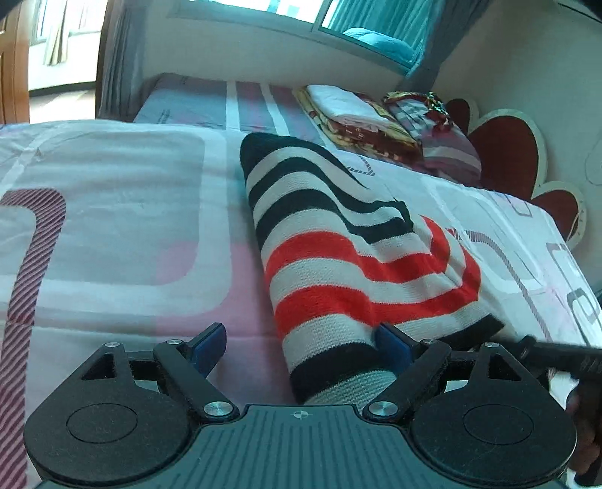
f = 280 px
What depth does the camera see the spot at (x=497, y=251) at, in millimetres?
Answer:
It's roughly 349 mm from the lens.
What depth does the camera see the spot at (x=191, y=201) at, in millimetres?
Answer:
It's roughly 220 mm from the lens.
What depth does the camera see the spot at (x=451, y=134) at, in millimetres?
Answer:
It's roughly 1328 mm from the lens.
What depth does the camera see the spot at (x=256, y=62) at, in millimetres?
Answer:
It's roughly 1355 mm from the lens.
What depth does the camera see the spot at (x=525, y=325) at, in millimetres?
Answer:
It's roughly 251 mm from the lens.
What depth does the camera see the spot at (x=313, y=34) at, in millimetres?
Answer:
It's roughly 1309 mm from the lens.
